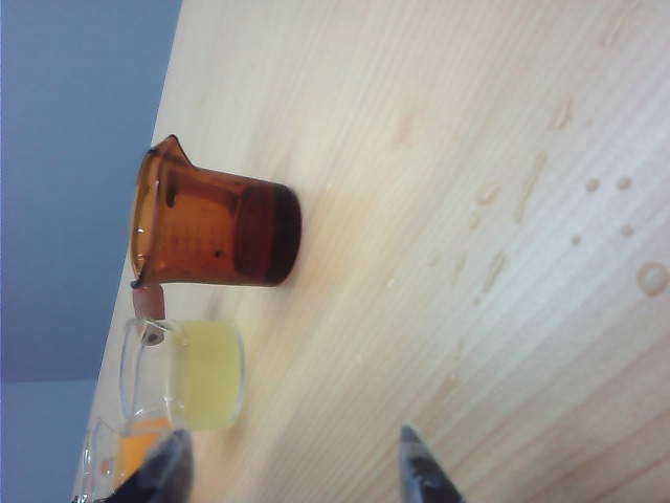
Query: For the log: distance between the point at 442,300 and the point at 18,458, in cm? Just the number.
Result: 253.9
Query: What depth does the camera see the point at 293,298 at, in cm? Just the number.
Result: 21.2
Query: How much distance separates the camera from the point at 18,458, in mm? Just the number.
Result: 2043
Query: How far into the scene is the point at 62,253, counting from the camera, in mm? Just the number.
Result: 1912
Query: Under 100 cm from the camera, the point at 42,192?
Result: No.
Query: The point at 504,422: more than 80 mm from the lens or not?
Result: Yes.
